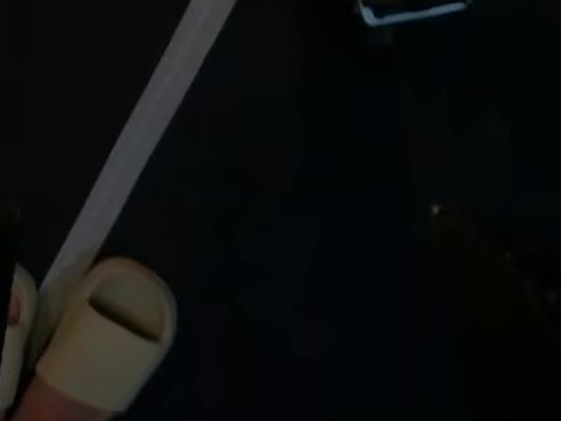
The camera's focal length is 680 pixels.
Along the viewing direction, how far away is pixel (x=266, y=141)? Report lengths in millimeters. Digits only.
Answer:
594
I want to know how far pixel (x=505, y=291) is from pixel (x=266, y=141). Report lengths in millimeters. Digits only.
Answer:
510
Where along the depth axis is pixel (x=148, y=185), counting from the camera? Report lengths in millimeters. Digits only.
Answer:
599
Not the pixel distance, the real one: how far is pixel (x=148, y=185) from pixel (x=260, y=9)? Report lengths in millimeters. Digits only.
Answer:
182
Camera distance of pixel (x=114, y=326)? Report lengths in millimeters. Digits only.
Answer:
598
